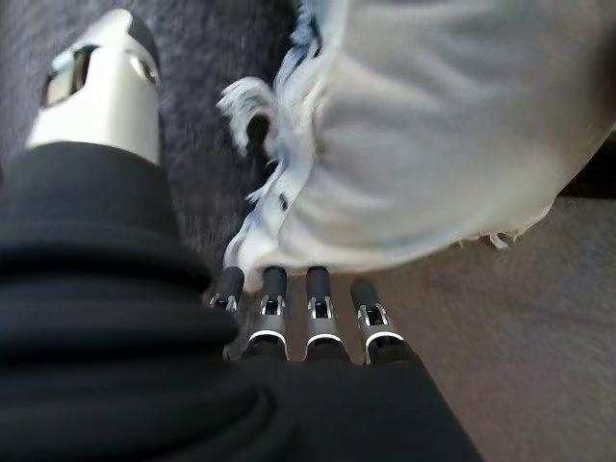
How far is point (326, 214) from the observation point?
135 mm

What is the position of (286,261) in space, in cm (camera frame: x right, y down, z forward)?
(0.3, 1.3, 14.7)

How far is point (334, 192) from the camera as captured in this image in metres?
0.130

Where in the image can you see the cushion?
(452, 125)

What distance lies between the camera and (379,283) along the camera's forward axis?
48.0 centimetres

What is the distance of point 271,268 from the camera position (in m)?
0.148

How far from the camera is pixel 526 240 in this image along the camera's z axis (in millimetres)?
345

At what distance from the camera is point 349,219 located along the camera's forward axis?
13.6 centimetres

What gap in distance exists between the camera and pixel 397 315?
0.471 meters

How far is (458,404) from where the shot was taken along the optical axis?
42.9 centimetres
